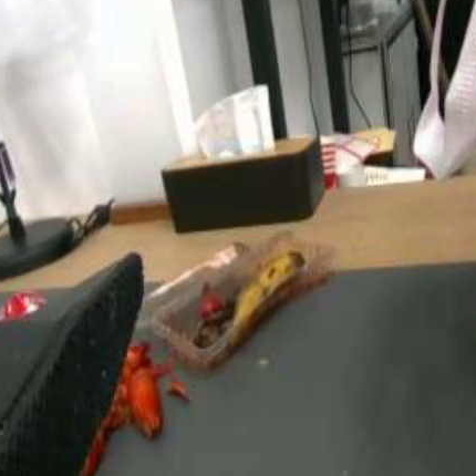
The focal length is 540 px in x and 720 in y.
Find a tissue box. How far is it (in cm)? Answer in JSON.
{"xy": [267, 186], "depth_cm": 77.6}
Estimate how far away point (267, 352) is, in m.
0.516
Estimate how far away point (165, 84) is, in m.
0.844
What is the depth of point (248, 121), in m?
0.800
